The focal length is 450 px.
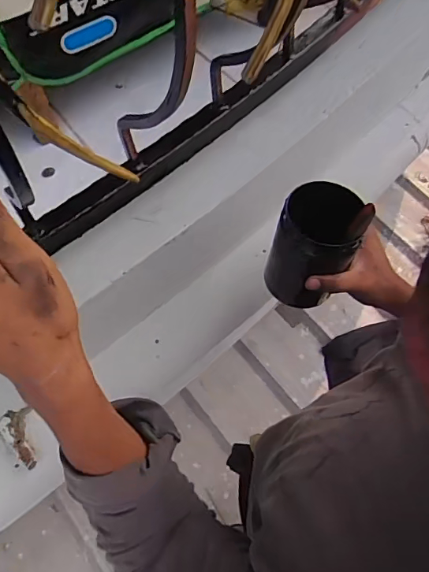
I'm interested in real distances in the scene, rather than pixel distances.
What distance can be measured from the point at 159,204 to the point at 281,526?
399 millimetres

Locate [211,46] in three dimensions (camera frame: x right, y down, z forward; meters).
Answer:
(-0.005, -0.477, 0.901)

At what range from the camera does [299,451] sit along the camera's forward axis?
0.993 feet

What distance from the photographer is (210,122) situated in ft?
1.75

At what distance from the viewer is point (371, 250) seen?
0.51 m

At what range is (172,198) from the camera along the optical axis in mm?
563

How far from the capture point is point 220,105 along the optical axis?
0.54 metres

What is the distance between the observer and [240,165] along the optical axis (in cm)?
58.5

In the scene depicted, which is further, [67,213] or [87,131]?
[87,131]

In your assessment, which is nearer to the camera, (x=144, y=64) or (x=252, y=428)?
(x=144, y=64)

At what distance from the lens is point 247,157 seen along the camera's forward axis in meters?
0.59

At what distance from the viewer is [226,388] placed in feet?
4.99

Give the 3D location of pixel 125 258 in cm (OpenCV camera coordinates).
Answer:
(-10.1, -3.2, 51.7)

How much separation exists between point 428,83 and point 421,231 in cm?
104.1

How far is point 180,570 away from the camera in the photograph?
0.30m

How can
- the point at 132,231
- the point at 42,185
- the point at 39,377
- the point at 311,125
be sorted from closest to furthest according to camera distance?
the point at 39,377
the point at 132,231
the point at 311,125
the point at 42,185

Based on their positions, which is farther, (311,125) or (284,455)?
(311,125)

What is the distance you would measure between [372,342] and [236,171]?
3.787 ft

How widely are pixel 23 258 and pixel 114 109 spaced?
0.70 meters

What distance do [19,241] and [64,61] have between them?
0.55 meters

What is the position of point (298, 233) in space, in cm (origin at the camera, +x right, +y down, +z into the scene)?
(8.3, -5.2, 44.7)

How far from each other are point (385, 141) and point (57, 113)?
59.3 centimetres

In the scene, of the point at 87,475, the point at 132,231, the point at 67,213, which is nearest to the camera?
the point at 87,475
